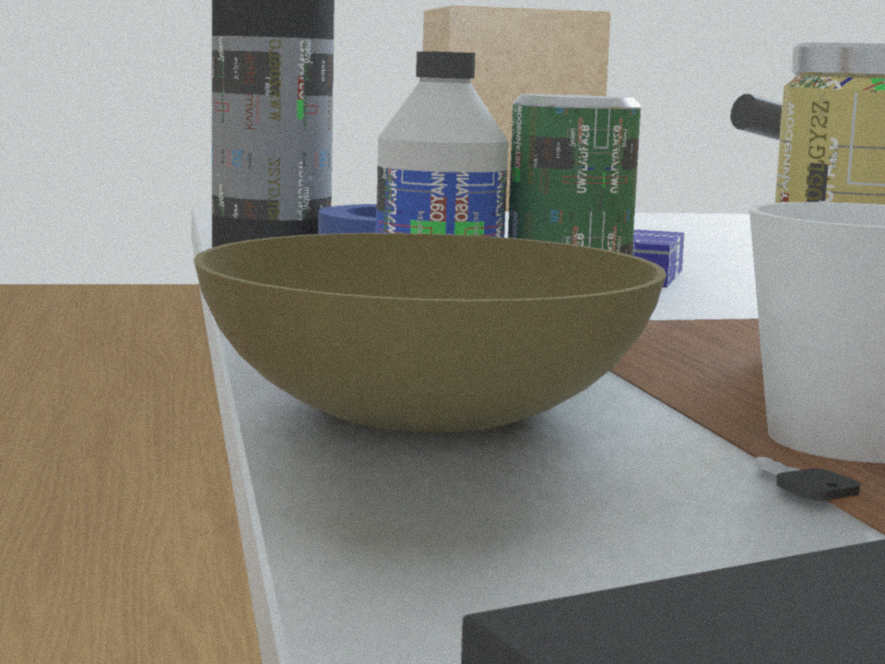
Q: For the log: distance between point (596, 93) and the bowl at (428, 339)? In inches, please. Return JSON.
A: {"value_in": 107.5}
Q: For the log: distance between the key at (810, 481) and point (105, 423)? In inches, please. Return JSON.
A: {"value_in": 109.5}
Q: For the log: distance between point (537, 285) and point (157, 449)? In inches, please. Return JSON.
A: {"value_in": 93.8}
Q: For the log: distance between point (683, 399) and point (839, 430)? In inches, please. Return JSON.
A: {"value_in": 3.8}
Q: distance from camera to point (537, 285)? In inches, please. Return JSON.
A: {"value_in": 24.7}
